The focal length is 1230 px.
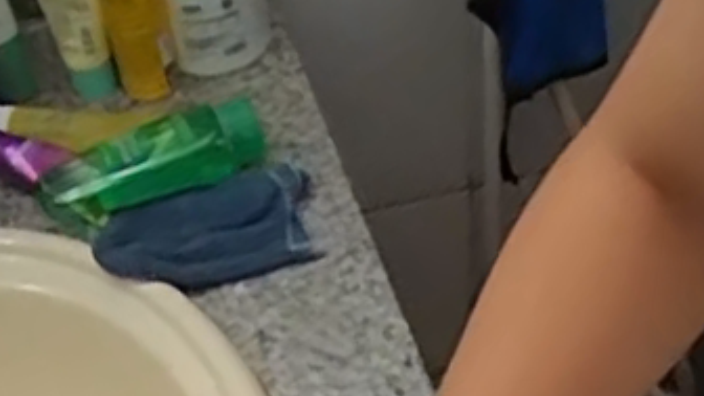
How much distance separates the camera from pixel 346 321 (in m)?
0.772

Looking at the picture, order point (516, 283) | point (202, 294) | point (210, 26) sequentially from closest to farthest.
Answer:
point (516, 283), point (202, 294), point (210, 26)

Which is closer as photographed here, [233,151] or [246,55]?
[233,151]

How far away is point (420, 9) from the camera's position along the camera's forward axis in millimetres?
1162

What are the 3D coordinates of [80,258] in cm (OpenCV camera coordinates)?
(-17.9, 4.0, 80.4)

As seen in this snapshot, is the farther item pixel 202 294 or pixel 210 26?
pixel 210 26

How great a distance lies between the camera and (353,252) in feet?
2.668

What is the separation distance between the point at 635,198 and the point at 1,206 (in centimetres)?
55.3

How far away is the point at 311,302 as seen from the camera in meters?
0.786

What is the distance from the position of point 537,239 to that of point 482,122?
31.32 inches

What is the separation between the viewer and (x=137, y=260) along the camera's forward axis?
0.793 meters

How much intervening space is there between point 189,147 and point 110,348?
15.2cm

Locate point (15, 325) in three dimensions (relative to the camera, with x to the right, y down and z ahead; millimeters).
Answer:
(-220, 84, 795)

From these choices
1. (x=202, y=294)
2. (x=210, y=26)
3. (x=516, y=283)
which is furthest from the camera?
(x=210, y=26)

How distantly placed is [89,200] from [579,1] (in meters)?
0.471

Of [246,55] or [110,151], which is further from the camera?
[246,55]

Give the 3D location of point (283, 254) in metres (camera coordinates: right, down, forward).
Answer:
(-0.045, 0.037, 0.810)

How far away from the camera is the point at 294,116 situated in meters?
0.916

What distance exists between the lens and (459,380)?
18.14 inches

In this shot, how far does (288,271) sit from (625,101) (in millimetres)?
393

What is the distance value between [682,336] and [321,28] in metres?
0.705

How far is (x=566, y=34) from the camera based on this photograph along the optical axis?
1066 mm

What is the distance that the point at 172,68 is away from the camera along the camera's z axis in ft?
3.075
